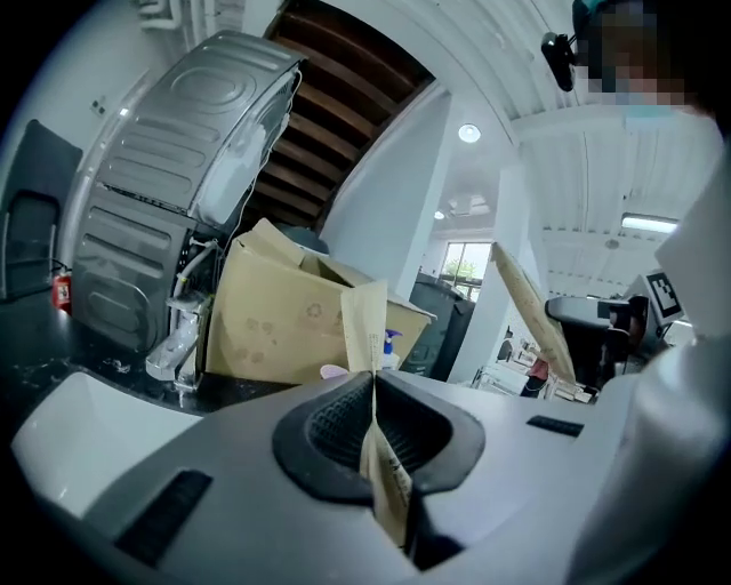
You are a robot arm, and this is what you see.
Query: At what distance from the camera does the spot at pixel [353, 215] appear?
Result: Estimated at 1.427 metres.
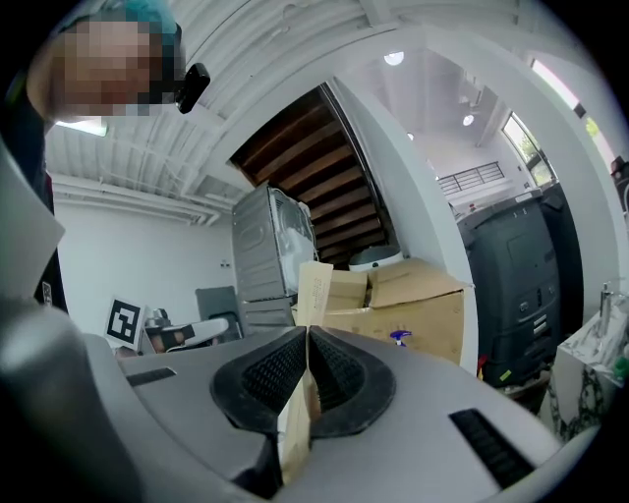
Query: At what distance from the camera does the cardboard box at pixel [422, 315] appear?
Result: Estimated at 0.289 metres.
